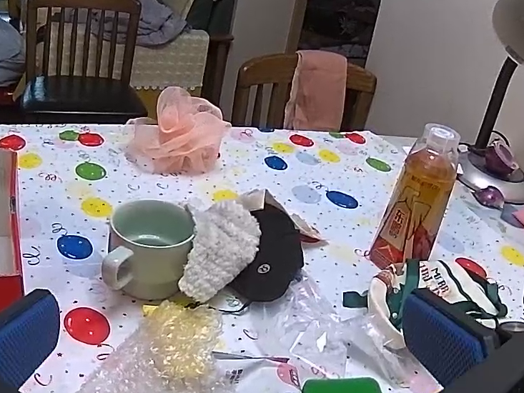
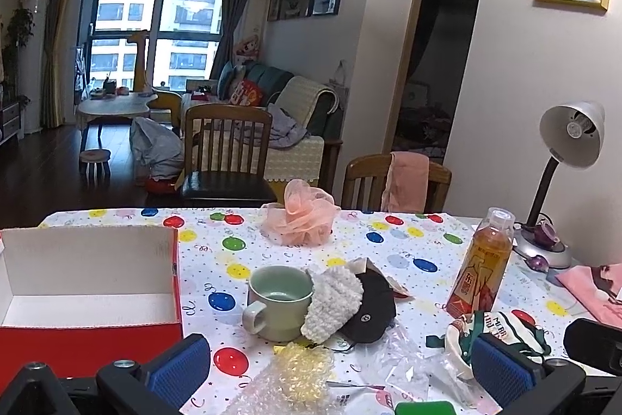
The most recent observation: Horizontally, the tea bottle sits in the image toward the right.
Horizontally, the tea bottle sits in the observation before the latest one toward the right.
